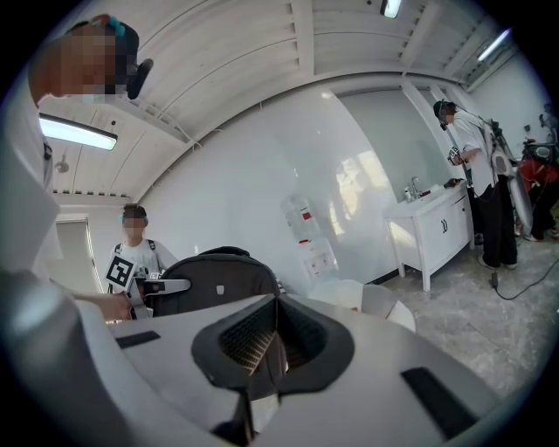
### How far into the scene is the spot at [193, 144], counting from the camera (metres)? Use a full sentence.
The estimated depth of the spot at [193, 144] from the camera is 1.52 m.

### How far into the scene is the backpack seen at [210, 279], counting from the camera (metres)? Use a full sentence.
The scene depth at the backpack seen at [210, 279] is 0.29 m.

### Is the spot at [251, 271] farther from the camera than the spot at [348, 147], or is it the other way around? Use a full sentence.
Between the spot at [251, 271] and the spot at [348, 147], the more distant from the lens is the spot at [348, 147].

### what is distance of the spot at [251, 148] to the camera
Measure in metres. Use a full sentence.
The camera is separated from the spot at [251, 148] by 1.47 m.

